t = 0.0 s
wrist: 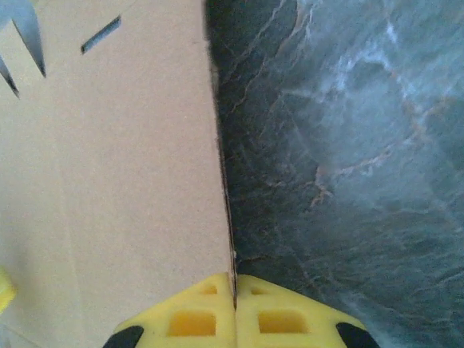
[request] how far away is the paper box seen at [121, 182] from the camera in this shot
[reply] 16.2 cm
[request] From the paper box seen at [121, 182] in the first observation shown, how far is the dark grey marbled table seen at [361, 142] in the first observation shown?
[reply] 12.0 cm
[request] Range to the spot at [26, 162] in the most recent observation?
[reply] 23.6 cm
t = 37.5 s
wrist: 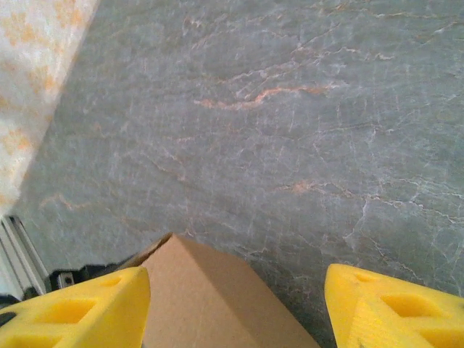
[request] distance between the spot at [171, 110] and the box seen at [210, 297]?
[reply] 31.6 cm
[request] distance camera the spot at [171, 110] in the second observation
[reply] 39.6 cm
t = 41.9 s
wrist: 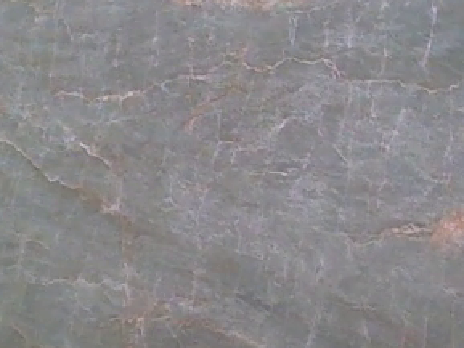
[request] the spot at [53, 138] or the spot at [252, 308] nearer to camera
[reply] The spot at [252, 308]
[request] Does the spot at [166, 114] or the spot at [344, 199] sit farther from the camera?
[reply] The spot at [166, 114]
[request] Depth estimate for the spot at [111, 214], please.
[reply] 29.5 cm
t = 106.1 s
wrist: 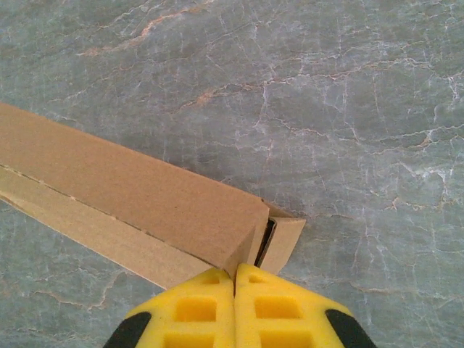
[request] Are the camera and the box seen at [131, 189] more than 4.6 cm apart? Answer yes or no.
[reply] Yes
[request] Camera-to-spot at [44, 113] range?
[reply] 34.9 cm
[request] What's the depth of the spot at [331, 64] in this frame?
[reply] 24.6 cm
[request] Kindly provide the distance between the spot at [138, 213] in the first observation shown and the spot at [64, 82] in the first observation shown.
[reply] 9.7 cm
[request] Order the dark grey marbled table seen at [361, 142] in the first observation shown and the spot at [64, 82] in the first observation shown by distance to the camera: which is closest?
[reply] The dark grey marbled table seen at [361, 142] in the first observation shown
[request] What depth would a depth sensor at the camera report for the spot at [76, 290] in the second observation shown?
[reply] 7.5 cm
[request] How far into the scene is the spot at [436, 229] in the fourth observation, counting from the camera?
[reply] 20.8 cm
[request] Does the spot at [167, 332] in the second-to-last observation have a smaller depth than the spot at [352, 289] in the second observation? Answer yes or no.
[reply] No
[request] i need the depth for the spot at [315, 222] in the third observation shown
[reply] 23.5 cm
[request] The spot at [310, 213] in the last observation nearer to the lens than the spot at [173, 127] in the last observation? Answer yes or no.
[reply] Yes
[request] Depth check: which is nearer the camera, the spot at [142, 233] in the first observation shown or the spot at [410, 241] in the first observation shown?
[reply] The spot at [410, 241] in the first observation shown
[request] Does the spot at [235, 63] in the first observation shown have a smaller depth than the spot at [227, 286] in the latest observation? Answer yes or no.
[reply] No
